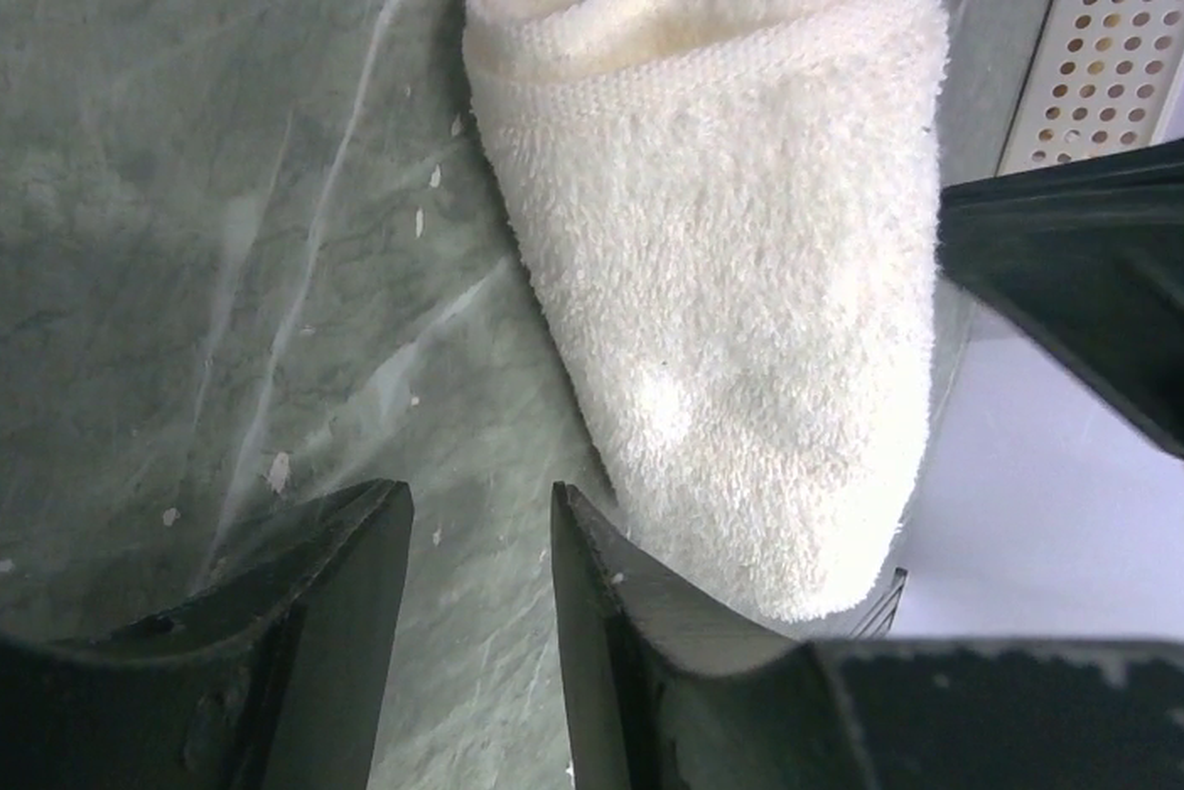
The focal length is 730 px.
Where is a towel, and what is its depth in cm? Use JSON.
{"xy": [705, 127], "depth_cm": 11.4}
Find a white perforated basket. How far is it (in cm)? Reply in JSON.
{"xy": [1107, 63], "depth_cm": 49.2}
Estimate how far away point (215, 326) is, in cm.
11.2
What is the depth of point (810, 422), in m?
0.15
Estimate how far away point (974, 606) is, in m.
0.75
